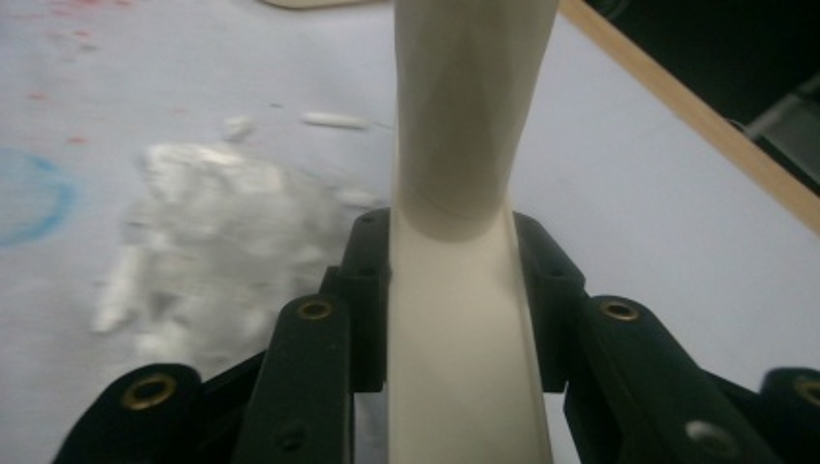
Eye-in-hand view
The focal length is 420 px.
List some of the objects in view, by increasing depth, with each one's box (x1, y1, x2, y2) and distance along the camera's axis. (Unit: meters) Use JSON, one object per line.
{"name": "beige plastic object", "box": [387, 0, 557, 464], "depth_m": 0.090}
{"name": "small white stick", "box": [302, 112, 371, 130], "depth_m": 0.210}

